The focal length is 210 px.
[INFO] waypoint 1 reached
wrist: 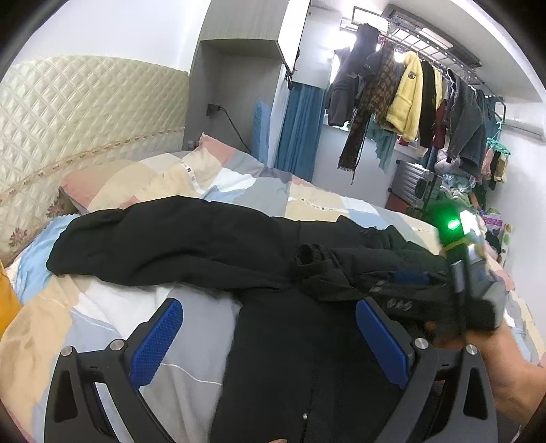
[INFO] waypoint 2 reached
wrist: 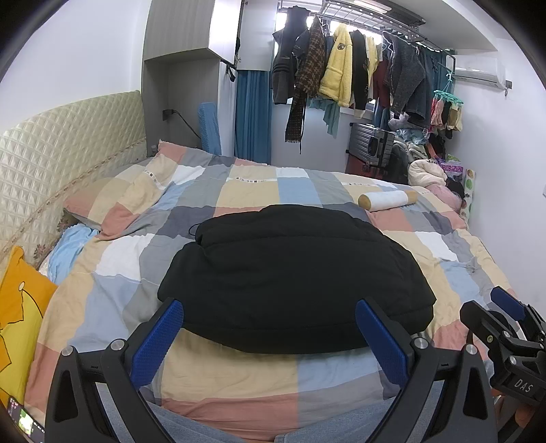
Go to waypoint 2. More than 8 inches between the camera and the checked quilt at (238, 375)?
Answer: yep
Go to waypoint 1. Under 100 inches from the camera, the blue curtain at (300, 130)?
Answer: yep
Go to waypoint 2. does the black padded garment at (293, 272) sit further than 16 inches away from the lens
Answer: nope
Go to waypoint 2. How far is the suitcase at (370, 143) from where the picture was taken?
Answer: 70.7 inches
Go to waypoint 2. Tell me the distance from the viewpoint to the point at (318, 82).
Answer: 43.7 inches
